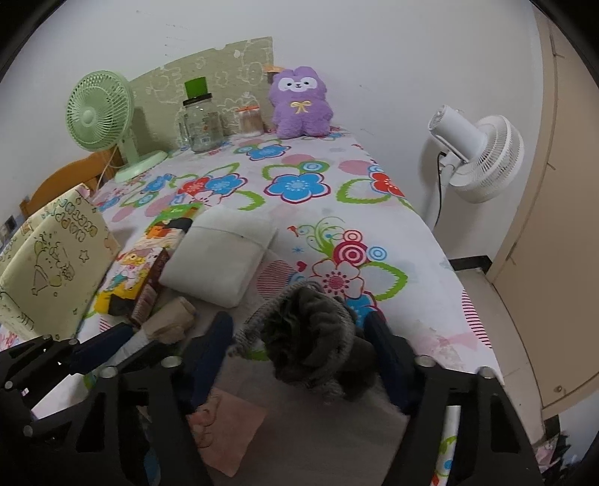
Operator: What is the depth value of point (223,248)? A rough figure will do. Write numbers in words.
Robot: Sixteen centimetres
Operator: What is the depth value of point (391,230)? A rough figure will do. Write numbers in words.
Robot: Twenty centimetres
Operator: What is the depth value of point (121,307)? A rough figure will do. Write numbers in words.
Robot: Thirteen centimetres
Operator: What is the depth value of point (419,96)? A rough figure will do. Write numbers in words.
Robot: Forty-nine centimetres
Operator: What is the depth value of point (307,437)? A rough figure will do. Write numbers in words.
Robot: Nine centimetres
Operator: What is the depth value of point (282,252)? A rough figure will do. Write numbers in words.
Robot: Nineteen centimetres
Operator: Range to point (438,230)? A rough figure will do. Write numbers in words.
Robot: Eighty-six centimetres
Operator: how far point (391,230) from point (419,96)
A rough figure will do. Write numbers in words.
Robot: Sixty-one centimetres
